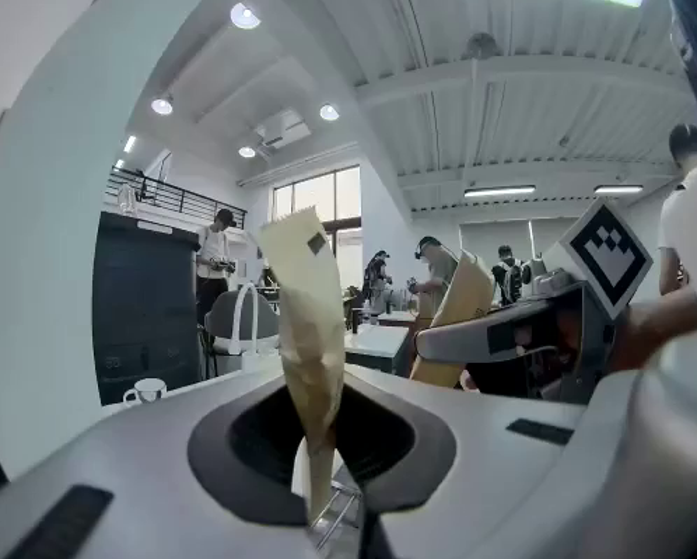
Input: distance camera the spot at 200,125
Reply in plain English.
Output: The distance from the camera to the spot at 200,125 is 3684mm.
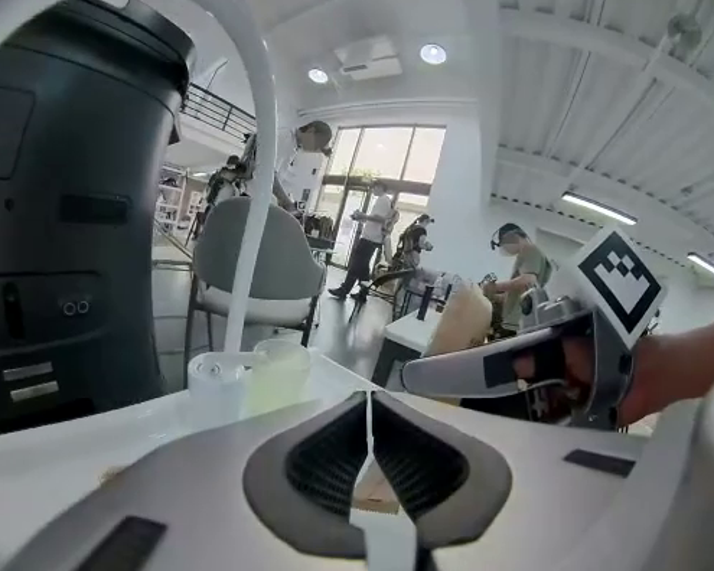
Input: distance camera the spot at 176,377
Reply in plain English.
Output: The distance from the camera to the spot at 176,377 is 835mm.
